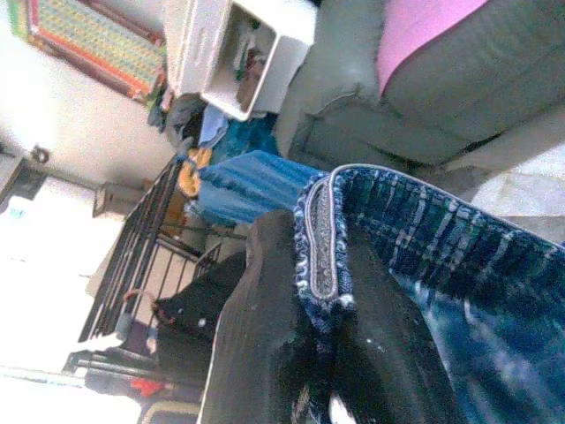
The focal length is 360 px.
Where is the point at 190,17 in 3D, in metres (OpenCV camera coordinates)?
(-0.263, -0.538, 0.981)

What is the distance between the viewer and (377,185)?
119 mm

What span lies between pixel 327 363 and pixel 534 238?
13.7cm

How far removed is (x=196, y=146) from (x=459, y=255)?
134.7 cm

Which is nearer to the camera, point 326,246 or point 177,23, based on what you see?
point 326,246

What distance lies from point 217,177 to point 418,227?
0.83 m

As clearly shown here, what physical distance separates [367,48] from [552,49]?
1.285ft

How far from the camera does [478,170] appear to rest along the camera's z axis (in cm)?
101.4

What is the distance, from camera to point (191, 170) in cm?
138.4

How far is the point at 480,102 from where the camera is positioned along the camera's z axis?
809 mm

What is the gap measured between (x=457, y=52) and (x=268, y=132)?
636 millimetres

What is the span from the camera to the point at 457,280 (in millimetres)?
158

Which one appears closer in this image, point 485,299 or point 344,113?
point 485,299

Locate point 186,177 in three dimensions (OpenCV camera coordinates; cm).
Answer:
(-38.2, -13.3, 138.0)

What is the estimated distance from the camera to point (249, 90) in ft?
3.71

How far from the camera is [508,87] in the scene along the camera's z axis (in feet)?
2.51

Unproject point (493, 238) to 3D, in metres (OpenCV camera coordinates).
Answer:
(0.089, 0.011, 0.151)

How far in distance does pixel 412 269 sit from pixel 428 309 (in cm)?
2.1

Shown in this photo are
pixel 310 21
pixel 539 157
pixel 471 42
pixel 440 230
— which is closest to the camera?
pixel 440 230

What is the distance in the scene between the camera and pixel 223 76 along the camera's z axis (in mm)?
1228

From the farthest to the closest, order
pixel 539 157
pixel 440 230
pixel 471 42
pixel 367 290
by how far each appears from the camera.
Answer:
1. pixel 539 157
2. pixel 471 42
3. pixel 440 230
4. pixel 367 290

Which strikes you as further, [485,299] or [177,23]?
[177,23]

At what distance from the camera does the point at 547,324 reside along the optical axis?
0.16 metres
